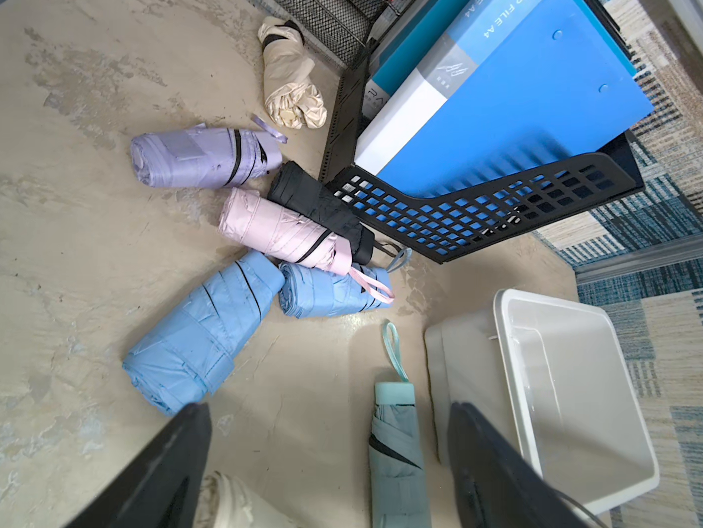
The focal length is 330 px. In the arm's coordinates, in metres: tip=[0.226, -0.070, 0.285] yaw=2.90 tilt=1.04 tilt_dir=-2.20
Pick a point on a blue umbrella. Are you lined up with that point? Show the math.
Blue umbrella: at (180, 364)
Spot straight below the gripper: (167, 410)
Offset right in the image ≈ -0.003 m
Offset up in the image ≈ 0.033 m
Image right, in the arm's axes = (cos(yaw), sin(yaw)) = (cos(2.90), sin(2.90)) = (-0.971, 0.239)
Image up, in the arm's axes = (-sin(yaw), cos(yaw)) = (-0.239, -0.971)
Move = offset right · image right + offset up · image up = -0.003 · (-0.971, 0.239) + 0.033 · (-0.239, -0.971) = (-0.005, -0.033) m
New position = tip + move = (0.226, -0.070) + (-0.005, -0.033) = (0.221, -0.103) m
Length of the move = √((-0.005)² + (-0.033)²) = 0.033 m
Lined up (within 0.02 m)? 0.033 ≥ 0.02, so no
